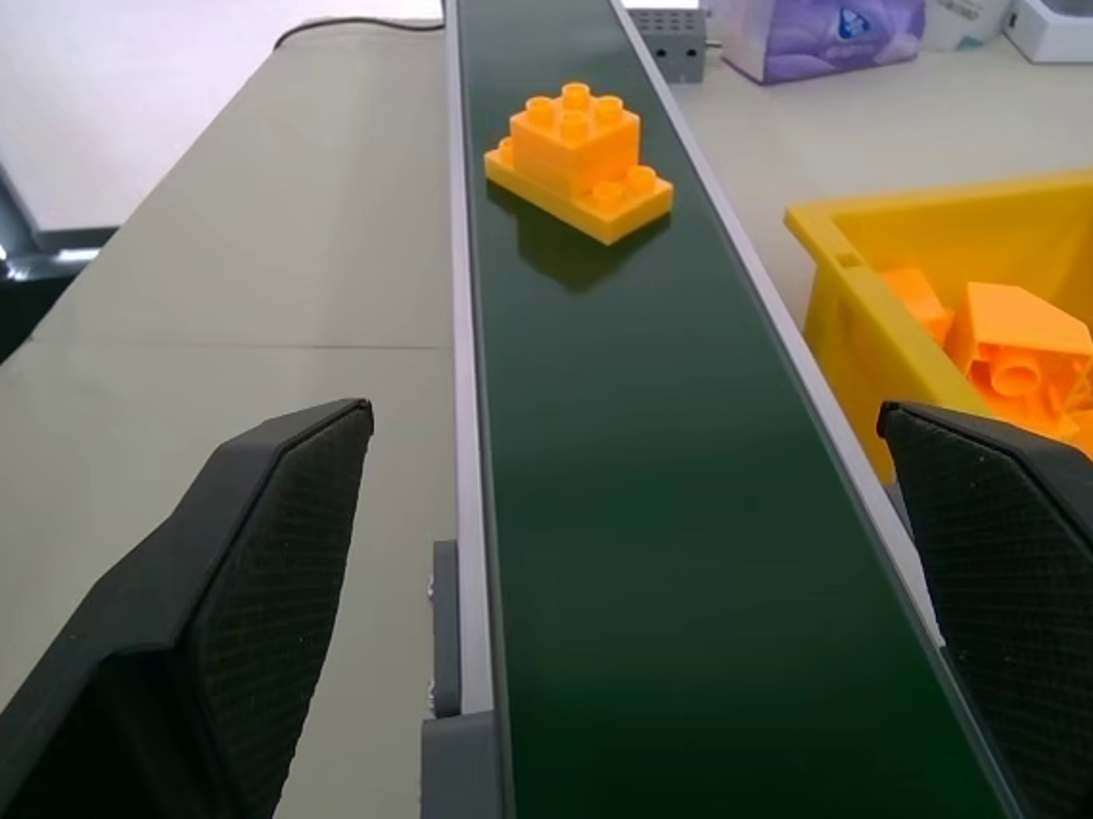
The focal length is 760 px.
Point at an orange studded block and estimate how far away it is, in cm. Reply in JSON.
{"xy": [568, 156], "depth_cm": 22.6}
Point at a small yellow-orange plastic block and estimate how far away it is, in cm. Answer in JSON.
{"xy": [923, 292], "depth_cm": 24.0}
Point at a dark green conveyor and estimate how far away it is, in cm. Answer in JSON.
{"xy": [714, 651], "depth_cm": 13.3}
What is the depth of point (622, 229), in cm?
23.2
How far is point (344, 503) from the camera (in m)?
0.094
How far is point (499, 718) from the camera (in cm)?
12.7
